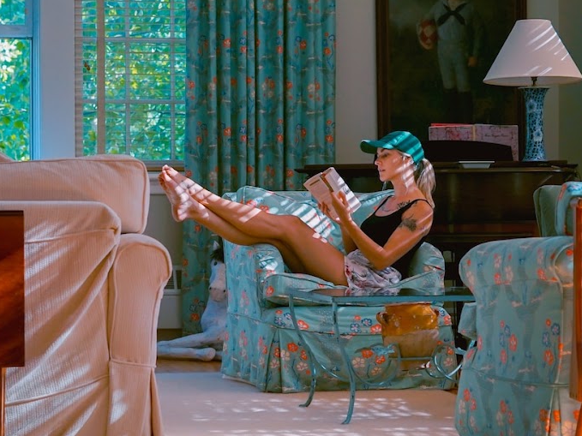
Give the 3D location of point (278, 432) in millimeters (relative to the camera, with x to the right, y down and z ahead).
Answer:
(-42, 706, 4402)

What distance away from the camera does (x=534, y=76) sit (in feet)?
21.4

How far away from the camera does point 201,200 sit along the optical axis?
519 centimetres

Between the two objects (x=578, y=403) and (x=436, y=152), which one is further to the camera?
(x=436, y=152)

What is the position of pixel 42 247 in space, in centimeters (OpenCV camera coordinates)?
(-66, 8, 357)

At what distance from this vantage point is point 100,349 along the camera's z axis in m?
3.64

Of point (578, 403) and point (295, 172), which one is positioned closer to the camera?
point (578, 403)

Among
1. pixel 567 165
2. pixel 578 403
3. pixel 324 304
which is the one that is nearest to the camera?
pixel 578 403

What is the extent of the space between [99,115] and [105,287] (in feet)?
13.1

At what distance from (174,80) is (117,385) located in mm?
4182

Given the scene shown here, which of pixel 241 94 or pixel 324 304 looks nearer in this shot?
pixel 324 304

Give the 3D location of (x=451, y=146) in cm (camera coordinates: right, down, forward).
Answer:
(82, -37, 688)

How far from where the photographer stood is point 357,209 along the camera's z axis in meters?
5.81

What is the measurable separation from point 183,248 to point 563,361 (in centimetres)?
421

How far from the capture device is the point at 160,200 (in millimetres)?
7460

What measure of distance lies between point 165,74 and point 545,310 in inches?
176

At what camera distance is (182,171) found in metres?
7.65

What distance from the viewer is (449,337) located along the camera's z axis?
5.44 metres

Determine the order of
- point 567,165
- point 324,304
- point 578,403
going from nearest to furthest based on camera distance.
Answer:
point 578,403 < point 324,304 < point 567,165

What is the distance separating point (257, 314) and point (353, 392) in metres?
1.09

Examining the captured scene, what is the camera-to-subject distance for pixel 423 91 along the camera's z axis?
7.58m

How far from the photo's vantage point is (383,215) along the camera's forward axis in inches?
227

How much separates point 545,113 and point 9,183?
470cm
